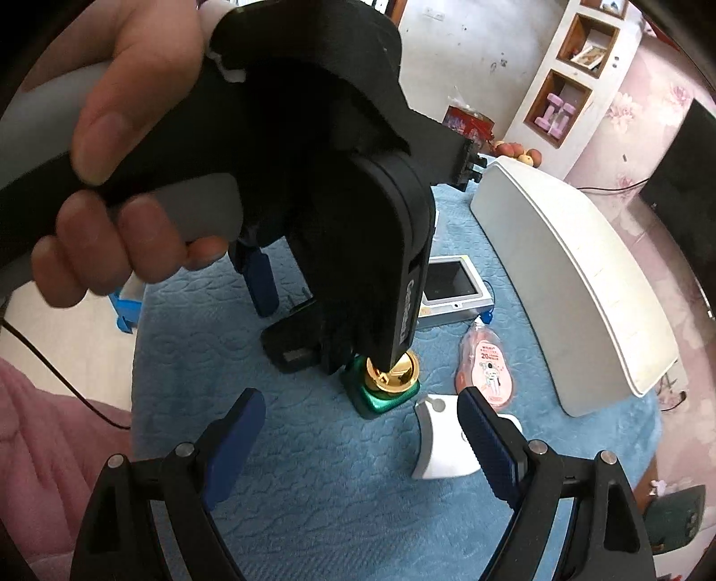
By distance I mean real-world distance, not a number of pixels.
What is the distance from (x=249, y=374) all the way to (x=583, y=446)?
29.8cm

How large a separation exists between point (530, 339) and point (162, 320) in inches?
12.49

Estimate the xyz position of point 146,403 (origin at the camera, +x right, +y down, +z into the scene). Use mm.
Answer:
(-143, 58, 134)

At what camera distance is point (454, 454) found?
14.5 cm

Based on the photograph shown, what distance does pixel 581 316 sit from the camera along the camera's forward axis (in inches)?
6.86

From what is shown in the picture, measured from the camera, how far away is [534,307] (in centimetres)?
23.2

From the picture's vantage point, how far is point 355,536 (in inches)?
4.89

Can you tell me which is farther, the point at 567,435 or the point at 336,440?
the point at 567,435

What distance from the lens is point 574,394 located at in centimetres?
18.0

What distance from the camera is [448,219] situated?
300mm

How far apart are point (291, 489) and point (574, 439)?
245mm

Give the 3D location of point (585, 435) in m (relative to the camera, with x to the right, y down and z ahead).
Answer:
(0.218, 0.117, 0.185)

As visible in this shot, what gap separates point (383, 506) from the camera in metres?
0.138

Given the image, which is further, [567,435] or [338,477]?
[567,435]

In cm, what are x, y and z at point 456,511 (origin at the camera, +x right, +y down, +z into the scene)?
(6.2, 12.9, 14.1)

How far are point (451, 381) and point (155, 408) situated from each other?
208 millimetres

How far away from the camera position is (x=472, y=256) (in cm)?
27.3

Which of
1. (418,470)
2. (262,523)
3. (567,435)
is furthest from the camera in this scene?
(567,435)

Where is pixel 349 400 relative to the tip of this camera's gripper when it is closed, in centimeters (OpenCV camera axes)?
(-0.9, 1.7, 4.1)

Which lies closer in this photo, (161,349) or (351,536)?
(351,536)

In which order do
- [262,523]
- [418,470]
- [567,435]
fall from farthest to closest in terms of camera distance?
[567,435]
[418,470]
[262,523]

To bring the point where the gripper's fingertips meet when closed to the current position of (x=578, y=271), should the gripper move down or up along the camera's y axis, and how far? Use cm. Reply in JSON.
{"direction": "up", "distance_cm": 7.3}

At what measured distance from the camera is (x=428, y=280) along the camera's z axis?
21.0cm

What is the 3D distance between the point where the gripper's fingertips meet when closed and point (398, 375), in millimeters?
24

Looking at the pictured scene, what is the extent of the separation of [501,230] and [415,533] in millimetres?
296

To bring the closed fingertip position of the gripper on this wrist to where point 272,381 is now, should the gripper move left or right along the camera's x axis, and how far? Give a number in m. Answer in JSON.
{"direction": "left", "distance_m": 0.058}

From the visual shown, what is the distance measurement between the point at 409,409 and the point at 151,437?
17.4 cm
